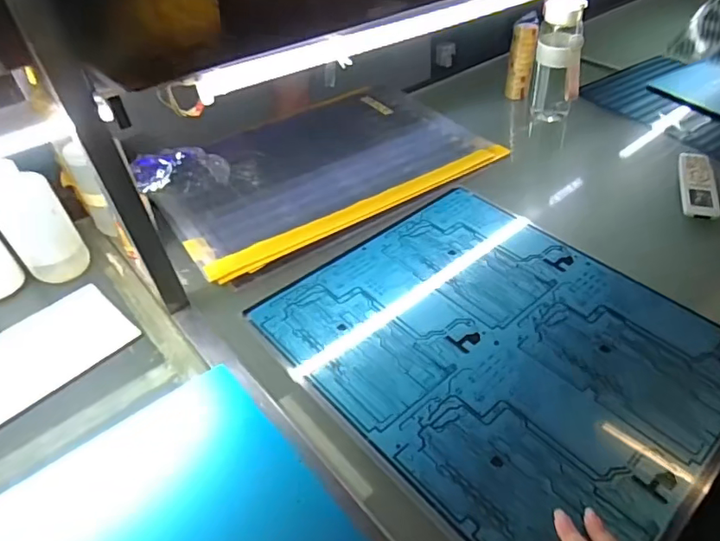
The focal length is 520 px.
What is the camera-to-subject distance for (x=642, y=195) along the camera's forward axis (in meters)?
1.42

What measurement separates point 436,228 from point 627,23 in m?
1.52

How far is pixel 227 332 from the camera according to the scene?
0.69 m

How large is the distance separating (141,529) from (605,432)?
23.90 inches

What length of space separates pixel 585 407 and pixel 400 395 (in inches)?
8.05

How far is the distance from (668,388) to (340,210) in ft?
1.74

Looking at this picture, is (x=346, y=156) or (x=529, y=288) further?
(x=346, y=156)

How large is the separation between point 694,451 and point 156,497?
0.67 meters

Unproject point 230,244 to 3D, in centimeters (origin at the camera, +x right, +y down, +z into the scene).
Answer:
(-18.9, -3.8, 80.4)

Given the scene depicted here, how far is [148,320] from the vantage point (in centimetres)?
70.9

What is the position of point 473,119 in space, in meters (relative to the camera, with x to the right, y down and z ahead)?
(0.271, -0.358, 1.219)

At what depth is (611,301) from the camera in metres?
0.65

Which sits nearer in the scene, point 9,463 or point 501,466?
point 501,466

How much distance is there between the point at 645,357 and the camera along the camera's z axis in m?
0.59

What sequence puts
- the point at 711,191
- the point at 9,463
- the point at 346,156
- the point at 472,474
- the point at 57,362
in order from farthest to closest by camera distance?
the point at 346,156 > the point at 711,191 > the point at 57,362 > the point at 9,463 > the point at 472,474

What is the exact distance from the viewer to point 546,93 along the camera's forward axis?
3.306 ft

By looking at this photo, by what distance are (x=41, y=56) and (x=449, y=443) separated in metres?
0.52

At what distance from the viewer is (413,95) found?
1.17m

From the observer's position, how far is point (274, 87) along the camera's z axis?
5.709 feet

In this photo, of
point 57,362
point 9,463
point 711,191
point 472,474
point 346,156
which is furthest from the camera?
point 346,156

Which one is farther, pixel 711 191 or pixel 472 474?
pixel 711 191

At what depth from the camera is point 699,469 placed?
0.48 m

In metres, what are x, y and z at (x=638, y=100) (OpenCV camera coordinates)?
(0.616, -0.376, 1.093)
